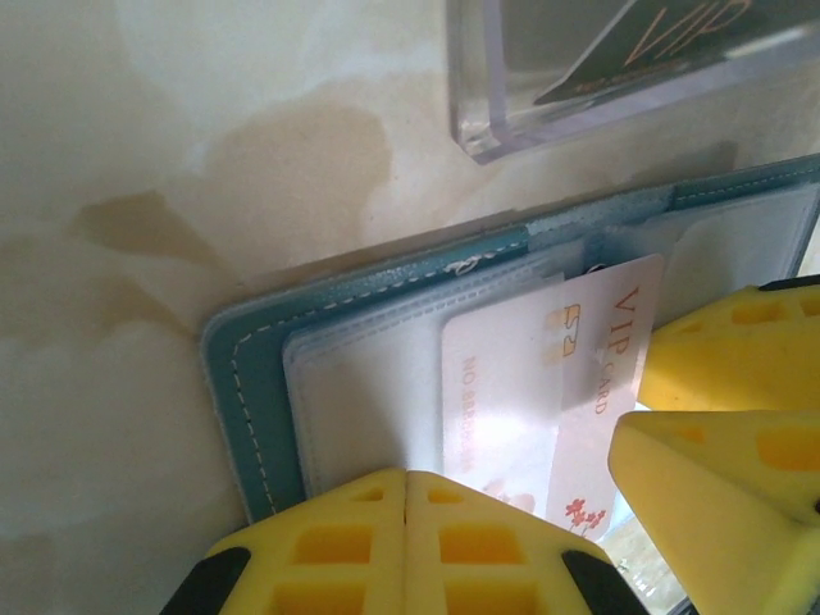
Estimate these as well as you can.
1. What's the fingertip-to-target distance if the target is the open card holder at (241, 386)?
41 millimeters, roughly.
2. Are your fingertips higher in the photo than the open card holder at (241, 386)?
No.
